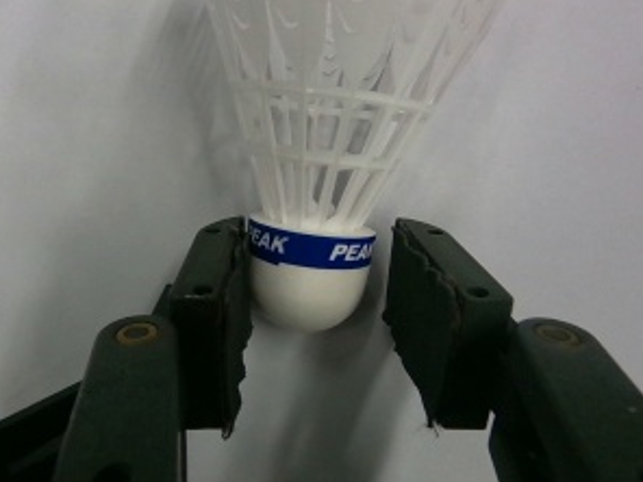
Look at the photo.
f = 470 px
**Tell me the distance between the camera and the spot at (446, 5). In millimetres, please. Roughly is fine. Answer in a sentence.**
Measured from the camera, the spot at (446, 5) is 74 millimeters away.

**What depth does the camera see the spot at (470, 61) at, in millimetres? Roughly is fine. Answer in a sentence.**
Looking through the camera, the spot at (470, 61) is about 119 millimeters away.

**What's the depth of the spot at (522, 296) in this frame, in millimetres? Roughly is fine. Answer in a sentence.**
Seen from the camera, the spot at (522, 296) lies at a depth of 117 millimeters.

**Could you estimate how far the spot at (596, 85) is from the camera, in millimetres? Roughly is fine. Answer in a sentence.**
The estimated depth of the spot at (596, 85) from the camera is 122 millimeters.

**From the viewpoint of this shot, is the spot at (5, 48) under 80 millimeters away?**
no

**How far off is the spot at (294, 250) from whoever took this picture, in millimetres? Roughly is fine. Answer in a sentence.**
Seen from the camera, the spot at (294, 250) lies at a depth of 81 millimeters.

